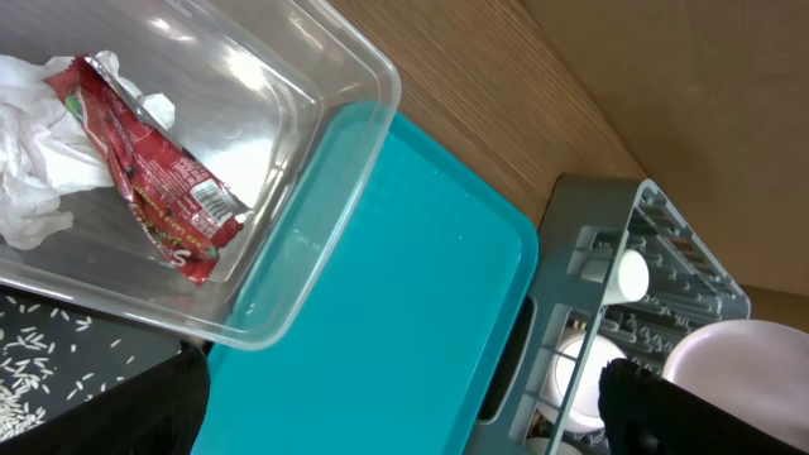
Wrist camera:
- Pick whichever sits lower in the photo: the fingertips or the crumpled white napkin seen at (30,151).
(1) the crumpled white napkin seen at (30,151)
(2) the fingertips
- 2
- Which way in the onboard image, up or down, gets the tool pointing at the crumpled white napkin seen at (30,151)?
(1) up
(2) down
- 1
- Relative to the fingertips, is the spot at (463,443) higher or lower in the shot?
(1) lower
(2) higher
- 1
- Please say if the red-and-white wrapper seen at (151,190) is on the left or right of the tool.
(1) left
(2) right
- 1
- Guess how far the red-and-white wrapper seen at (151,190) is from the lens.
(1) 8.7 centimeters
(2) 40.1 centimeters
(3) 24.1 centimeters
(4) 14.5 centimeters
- 3
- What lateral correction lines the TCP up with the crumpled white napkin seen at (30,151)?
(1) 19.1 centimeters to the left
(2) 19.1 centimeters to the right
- 1
